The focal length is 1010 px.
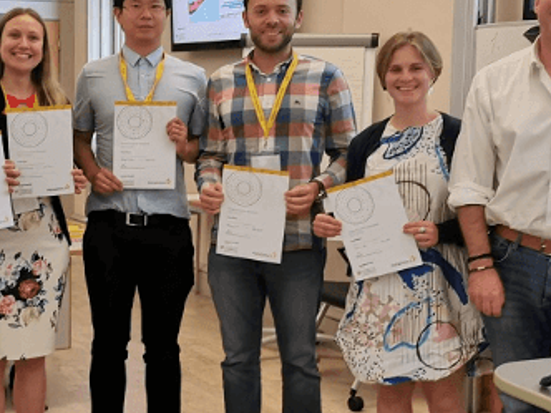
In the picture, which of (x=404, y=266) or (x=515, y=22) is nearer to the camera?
(x=404, y=266)

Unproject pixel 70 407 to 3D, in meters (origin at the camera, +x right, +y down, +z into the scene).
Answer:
(-0.88, 0.87, 4.29)

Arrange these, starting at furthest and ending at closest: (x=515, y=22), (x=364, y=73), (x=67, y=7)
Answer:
(x=67, y=7) > (x=364, y=73) > (x=515, y=22)

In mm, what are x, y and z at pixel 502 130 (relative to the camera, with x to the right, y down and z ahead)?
(578, -196, 2709)

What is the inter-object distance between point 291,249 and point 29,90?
0.94 meters

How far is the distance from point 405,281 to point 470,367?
0.35 metres

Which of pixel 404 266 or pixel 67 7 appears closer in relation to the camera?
pixel 404 266

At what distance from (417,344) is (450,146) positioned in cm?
56

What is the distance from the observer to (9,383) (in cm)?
439

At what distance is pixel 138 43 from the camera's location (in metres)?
3.17

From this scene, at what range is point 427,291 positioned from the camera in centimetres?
292

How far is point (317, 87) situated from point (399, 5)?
7.73 ft

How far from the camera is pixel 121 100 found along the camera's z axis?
3153mm

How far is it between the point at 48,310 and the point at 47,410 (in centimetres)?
127

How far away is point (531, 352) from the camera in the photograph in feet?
9.04

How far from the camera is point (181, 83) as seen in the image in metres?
3.24

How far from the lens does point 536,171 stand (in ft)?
8.66

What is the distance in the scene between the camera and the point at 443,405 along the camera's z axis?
9.83ft

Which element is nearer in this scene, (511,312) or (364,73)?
(511,312)

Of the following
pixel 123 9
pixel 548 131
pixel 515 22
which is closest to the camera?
pixel 548 131

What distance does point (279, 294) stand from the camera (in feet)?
10.3

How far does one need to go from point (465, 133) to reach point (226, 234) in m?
0.76

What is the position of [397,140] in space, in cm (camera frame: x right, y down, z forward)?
(34, -19, 295)
